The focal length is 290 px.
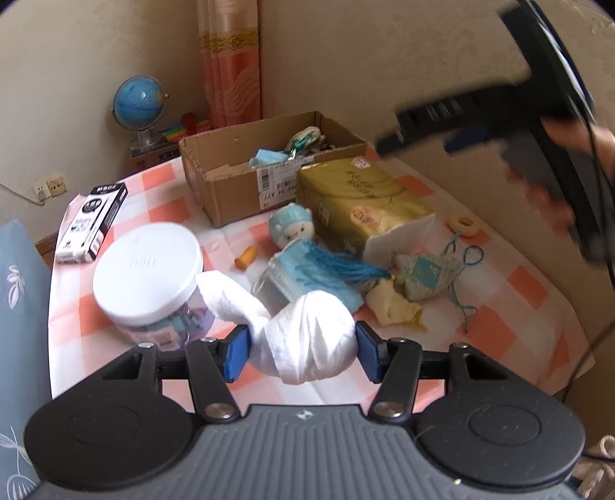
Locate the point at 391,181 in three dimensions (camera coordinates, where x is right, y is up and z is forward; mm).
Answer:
(99, 87, 305)

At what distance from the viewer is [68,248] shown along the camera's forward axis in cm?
27.8

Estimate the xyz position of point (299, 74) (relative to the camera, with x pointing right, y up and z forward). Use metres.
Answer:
(-0.012, 0.469, 0.623)

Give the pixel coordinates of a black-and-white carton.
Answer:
[93,223]

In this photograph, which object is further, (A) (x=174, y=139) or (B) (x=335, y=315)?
(A) (x=174, y=139)

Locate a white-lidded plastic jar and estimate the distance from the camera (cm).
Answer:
(147, 275), 19.5 cm

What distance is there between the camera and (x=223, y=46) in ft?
2.073

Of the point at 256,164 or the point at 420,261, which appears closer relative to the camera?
the point at 420,261

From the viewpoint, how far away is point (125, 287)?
0.610 ft

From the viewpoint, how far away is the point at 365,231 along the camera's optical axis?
0.246m

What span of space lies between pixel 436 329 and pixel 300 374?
17.5 cm

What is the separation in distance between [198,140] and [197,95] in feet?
3.016

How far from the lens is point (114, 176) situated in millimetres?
1048

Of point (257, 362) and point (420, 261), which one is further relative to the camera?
point (420, 261)

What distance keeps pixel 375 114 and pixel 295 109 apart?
0.305 m

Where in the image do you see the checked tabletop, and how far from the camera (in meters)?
(511, 304), 0.260 meters

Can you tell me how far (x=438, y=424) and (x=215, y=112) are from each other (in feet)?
3.333

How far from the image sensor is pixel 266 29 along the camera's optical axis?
0.645m

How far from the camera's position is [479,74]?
27.4 cm

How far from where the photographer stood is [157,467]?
38 mm
